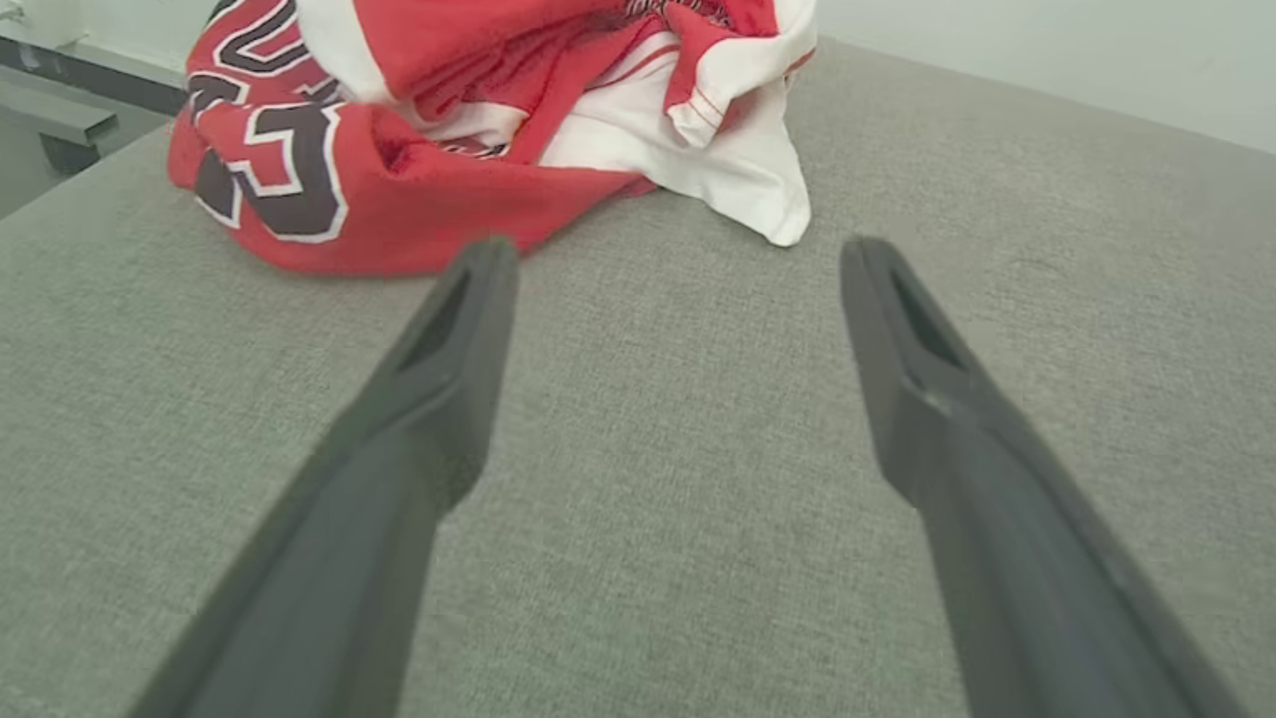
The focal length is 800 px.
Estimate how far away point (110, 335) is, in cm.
24.4
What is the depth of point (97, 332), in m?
0.245
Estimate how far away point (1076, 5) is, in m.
0.647
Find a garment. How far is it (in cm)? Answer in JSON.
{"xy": [497, 49], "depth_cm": 29.0}
